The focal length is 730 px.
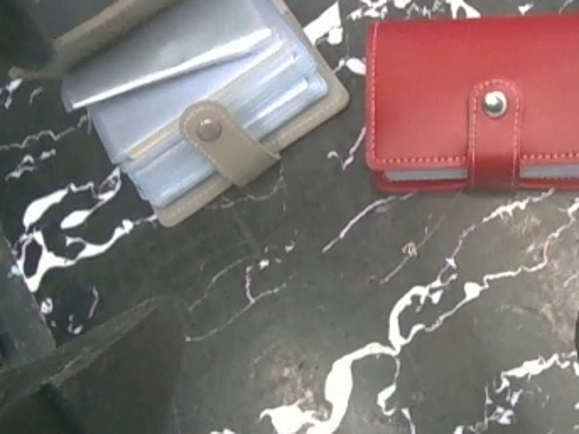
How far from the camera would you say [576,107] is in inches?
10.79

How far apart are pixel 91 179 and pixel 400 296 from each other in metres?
0.159

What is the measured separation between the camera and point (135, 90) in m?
0.330

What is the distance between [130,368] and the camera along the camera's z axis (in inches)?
4.93

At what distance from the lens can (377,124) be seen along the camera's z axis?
29.6cm

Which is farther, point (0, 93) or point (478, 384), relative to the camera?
point (0, 93)

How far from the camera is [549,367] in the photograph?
0.956 ft

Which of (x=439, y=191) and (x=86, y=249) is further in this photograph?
(x=86, y=249)

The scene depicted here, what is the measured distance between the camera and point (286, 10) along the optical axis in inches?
13.25

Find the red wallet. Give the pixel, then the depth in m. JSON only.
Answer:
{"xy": [498, 103], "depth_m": 0.278}

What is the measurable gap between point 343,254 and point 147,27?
0.131 m

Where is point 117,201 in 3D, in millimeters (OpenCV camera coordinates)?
(-80, -7, 359)

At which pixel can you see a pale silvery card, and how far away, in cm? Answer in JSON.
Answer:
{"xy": [173, 70], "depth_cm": 32.2}

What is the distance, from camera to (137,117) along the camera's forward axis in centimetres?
32.7

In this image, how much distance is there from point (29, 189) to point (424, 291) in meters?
0.198

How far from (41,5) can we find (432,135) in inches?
8.77

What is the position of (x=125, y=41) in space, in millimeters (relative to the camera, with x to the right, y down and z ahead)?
(-70, -77, 332)

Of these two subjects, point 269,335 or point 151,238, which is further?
point 151,238

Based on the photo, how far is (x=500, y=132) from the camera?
27.9 cm
